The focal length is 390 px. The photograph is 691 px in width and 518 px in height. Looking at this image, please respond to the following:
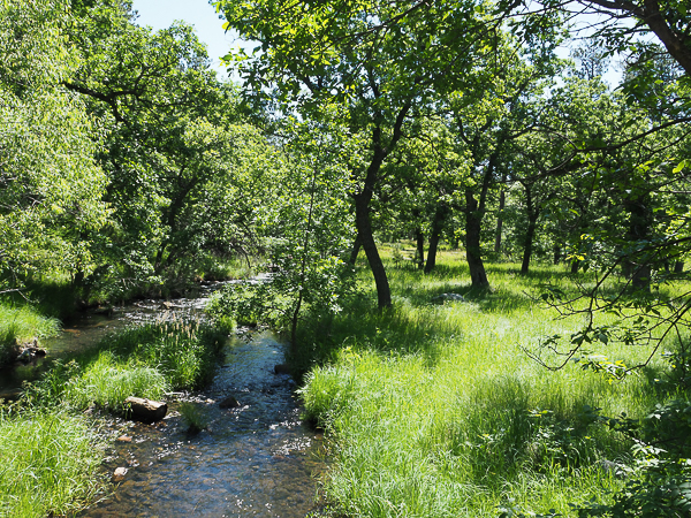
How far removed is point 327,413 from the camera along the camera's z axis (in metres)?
7.00

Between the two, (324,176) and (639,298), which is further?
(324,176)

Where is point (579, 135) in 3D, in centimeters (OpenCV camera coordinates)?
(193, -102, 324)

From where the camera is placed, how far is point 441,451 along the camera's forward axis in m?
4.97

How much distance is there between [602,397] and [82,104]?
12.0 meters

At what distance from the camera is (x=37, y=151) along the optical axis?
21.9ft

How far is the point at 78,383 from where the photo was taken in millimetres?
7570

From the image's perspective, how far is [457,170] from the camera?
12.8 metres

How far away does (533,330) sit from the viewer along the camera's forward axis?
9.54m

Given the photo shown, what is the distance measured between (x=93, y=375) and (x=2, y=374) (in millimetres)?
3160

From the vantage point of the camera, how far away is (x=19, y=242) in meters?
7.31

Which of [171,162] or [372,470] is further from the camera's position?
[171,162]

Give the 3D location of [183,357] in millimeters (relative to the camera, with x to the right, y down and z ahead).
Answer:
(-3820, 2325, 9266)

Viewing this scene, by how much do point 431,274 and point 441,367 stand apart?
1440 cm

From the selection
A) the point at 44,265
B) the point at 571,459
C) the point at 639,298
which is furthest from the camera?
the point at 44,265

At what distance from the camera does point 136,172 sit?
12.7 m

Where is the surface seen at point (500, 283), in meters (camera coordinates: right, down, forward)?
(7.07, 1.13, 17.91)

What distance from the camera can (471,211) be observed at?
1652cm

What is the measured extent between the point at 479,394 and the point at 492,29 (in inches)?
196

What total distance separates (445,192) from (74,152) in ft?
45.0

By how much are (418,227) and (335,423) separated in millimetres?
15850

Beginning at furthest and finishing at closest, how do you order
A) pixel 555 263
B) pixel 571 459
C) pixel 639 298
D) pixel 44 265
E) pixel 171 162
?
pixel 555 263
pixel 171 162
pixel 44 265
pixel 571 459
pixel 639 298

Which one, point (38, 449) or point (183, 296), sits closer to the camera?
point (38, 449)
